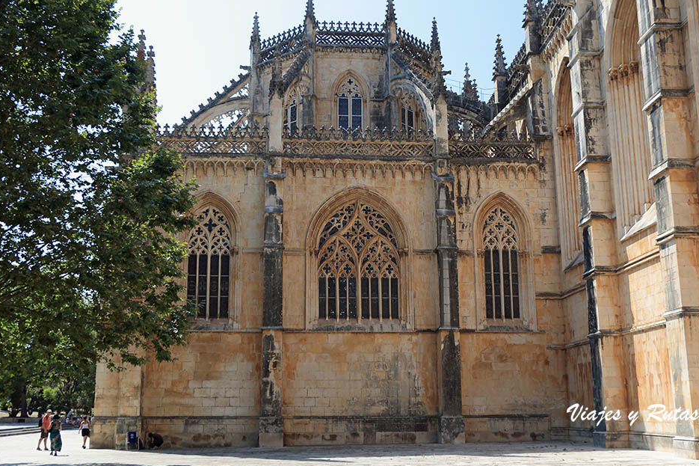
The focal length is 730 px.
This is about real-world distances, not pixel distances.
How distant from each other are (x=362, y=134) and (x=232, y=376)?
9144 mm

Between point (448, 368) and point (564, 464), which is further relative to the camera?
point (448, 368)

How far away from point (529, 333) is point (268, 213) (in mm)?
9349

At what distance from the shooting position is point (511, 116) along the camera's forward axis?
2806 cm

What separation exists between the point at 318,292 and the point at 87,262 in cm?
1108

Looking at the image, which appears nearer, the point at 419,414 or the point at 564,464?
the point at 564,464

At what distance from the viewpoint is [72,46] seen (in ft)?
44.0

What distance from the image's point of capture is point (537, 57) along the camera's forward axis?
86.3ft

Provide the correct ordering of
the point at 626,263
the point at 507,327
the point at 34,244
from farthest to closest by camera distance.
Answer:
the point at 507,327
the point at 626,263
the point at 34,244

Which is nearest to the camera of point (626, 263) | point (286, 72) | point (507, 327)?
point (626, 263)

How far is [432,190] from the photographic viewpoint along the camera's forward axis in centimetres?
2469

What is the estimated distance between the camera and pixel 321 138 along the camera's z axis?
971 inches

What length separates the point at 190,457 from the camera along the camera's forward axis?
19218mm

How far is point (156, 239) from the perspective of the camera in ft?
51.2

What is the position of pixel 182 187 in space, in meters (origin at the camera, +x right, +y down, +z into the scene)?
(-3.87, -1.06, 17.02)

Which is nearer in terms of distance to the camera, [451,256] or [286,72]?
[451,256]

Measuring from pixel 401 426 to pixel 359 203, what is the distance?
24.3ft

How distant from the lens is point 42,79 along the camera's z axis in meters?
13.9

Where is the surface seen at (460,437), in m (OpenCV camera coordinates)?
(3.38, 6.22, 22.25)

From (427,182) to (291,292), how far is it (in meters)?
5.90

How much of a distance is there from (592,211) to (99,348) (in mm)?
14066

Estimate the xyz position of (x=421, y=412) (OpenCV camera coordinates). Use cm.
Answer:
(227, 566, 2313)

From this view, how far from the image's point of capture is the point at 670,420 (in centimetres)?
1760
